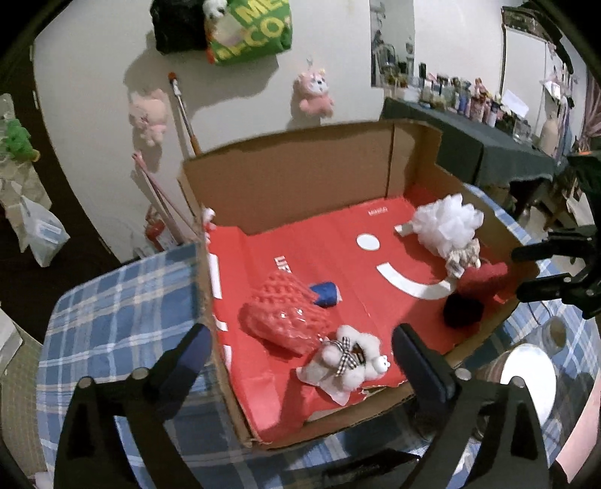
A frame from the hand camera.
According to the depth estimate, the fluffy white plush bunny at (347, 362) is 17.7cm from the camera.
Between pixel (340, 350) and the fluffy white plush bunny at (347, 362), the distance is 1.2cm.
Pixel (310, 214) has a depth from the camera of 33.7cm.
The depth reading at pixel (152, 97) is 65.9cm.
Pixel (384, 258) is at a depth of 28.3cm.
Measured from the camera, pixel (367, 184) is 33.1cm away.
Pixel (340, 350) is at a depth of 18.4cm.
